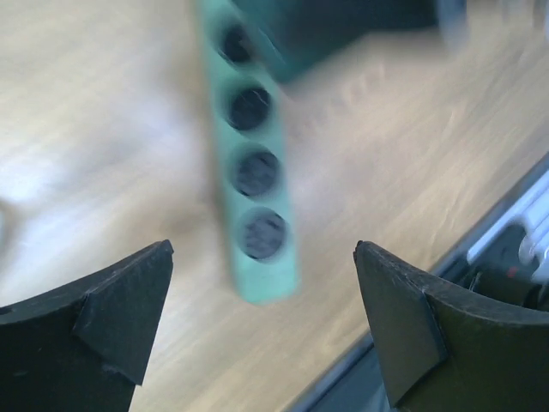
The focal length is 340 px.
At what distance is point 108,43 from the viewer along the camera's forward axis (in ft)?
0.736

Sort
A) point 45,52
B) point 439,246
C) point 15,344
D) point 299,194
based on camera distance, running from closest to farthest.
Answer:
point 15,344, point 45,52, point 299,194, point 439,246

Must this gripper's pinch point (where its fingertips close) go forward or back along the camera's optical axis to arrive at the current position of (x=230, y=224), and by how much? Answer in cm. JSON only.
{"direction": "forward", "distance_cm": 9.4}

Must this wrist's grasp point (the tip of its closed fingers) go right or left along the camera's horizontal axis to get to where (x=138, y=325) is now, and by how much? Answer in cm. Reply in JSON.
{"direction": "left", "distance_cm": 4.2}

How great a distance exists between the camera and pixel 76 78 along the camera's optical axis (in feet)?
0.716

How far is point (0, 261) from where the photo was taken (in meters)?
0.207

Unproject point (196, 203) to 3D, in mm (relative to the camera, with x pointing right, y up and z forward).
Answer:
(-60, 5, 252)

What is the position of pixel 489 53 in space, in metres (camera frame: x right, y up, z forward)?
(0.234, 0.173, 0.365)

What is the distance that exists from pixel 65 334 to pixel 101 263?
16.8cm

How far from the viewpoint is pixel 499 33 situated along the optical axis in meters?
0.369

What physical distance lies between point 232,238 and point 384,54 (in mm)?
223

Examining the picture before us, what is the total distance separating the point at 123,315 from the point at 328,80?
0.833 ft

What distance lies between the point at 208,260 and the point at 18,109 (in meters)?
0.157

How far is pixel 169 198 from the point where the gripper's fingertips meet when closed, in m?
0.122

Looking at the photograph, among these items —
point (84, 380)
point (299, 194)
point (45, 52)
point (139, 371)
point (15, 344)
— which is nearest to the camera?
point (15, 344)

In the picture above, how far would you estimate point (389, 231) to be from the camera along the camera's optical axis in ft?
1.058

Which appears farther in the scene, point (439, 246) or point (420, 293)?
point (439, 246)

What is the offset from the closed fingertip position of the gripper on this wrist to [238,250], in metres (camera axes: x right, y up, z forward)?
(-0.022, -0.012, 0.089)

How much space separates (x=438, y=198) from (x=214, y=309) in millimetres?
249

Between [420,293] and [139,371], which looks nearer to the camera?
[420,293]

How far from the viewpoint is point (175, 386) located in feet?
0.826

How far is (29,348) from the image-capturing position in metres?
0.066

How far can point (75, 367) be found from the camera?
0.081 m

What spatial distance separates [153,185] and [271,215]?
0.286 feet

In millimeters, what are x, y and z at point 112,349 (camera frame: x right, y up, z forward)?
(-48, -41, 98)

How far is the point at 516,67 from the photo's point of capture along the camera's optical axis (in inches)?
15.07
